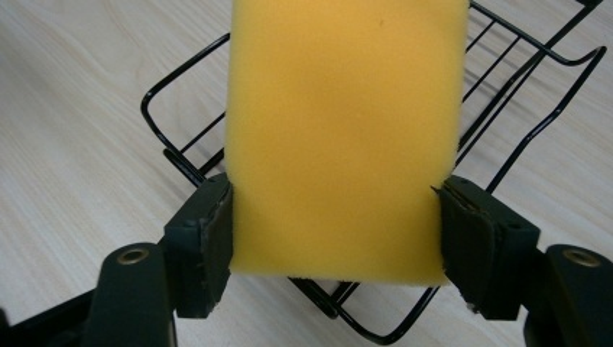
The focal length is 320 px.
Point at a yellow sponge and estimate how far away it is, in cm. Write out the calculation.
Pixel: (346, 87)
Endpoints: (227, 129), (456, 143)
Apparent size = √((456 − 227)² + (143 − 129)²) = 229 px
Physical size ≈ 6.8 cm
Distance from the camera = focal length × physical size / apparent size = 320 × 6.8 / 229 = 9.5 cm
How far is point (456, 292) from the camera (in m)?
0.170
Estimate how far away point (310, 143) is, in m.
0.092
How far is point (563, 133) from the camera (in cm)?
20.7
